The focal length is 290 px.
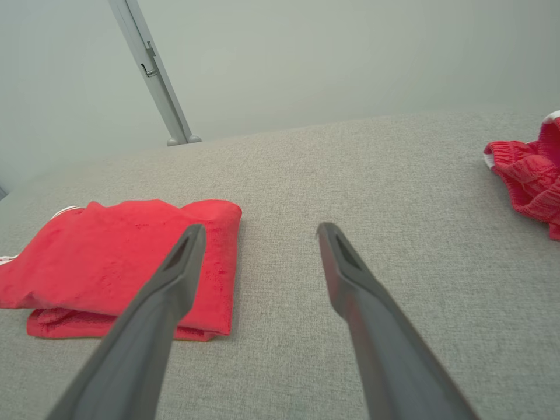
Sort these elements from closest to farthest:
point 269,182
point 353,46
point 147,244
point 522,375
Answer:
point 522,375
point 147,244
point 269,182
point 353,46

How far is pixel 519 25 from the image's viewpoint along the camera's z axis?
1.767 ft

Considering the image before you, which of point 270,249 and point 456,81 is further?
point 456,81

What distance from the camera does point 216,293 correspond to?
0.662ft

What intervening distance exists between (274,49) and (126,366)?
68.9cm

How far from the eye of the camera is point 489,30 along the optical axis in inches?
21.71

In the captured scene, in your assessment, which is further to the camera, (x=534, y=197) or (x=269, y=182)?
(x=269, y=182)

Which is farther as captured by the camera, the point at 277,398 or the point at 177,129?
the point at 177,129

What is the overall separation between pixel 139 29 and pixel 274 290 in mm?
711

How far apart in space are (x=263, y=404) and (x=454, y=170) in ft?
0.86

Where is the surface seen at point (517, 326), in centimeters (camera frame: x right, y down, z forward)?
(13.8, 6.8, 17.7)

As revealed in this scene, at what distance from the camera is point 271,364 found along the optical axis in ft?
0.62

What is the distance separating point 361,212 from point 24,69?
3.245 feet

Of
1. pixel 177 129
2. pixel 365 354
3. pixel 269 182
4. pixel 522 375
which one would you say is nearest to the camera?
pixel 365 354

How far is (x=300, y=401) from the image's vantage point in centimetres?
17.4

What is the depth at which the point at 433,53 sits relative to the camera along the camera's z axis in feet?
1.95

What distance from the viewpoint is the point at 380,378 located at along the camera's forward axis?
6.4cm

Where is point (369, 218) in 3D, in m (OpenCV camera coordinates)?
(0.077, 0.007, 0.259)

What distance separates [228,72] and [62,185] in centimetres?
43.9

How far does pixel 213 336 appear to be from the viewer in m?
0.21

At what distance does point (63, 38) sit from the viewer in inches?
25.82

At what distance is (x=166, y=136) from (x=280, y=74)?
38.1cm

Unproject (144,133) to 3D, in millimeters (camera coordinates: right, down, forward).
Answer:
(-402, -229, 818)
